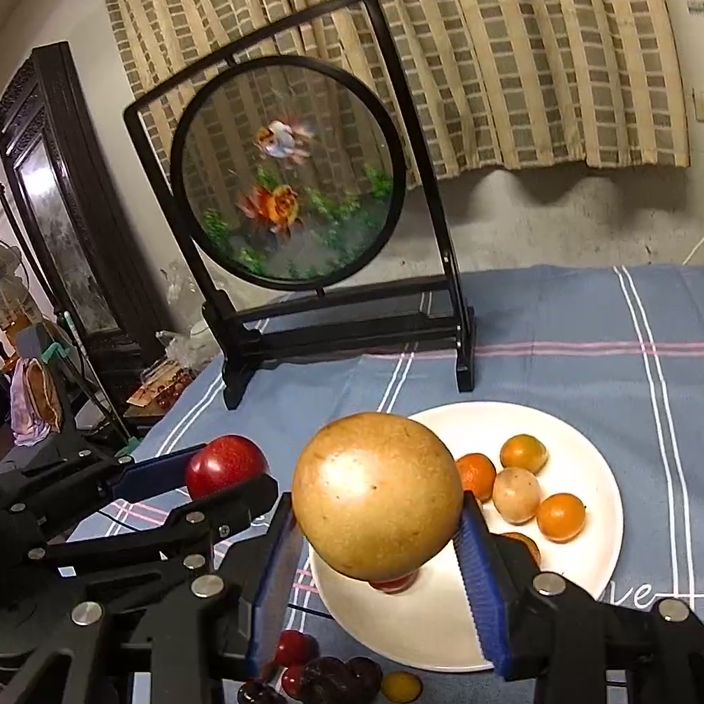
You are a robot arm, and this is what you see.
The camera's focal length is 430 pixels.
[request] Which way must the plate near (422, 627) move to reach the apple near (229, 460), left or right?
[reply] left
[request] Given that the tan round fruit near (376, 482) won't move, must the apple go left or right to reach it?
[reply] right
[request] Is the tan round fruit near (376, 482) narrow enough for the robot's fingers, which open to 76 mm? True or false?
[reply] True.
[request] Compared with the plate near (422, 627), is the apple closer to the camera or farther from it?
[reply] closer
